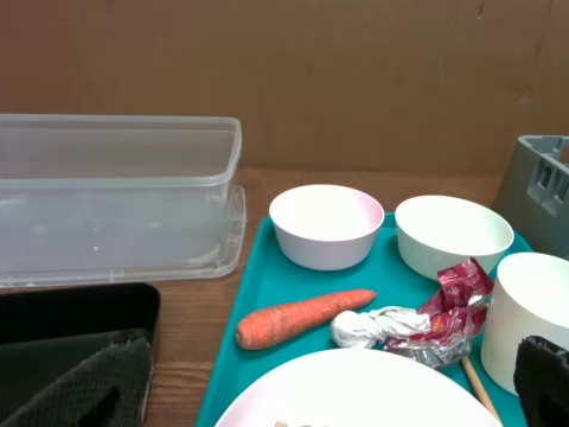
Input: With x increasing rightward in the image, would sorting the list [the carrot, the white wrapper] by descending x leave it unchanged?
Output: no
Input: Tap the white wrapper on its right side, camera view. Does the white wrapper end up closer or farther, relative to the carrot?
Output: closer
